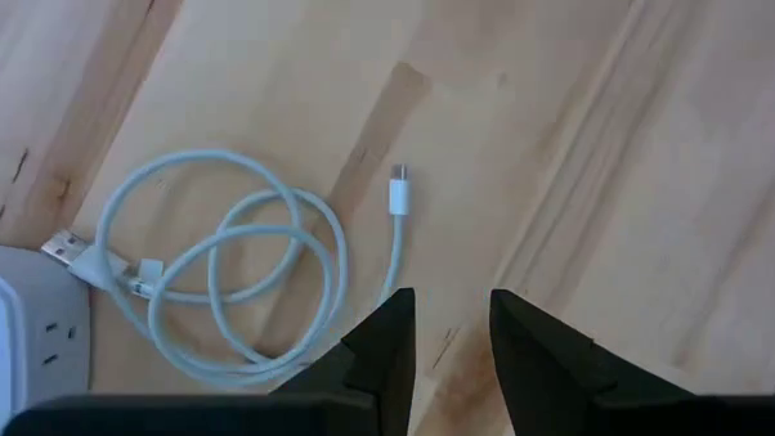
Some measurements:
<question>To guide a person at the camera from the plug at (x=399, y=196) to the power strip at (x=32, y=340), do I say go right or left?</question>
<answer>left</answer>
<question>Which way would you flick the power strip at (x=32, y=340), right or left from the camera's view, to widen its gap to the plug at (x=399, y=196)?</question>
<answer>left</answer>
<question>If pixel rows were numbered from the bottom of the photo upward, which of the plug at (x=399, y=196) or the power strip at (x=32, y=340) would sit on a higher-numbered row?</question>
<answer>the plug</answer>
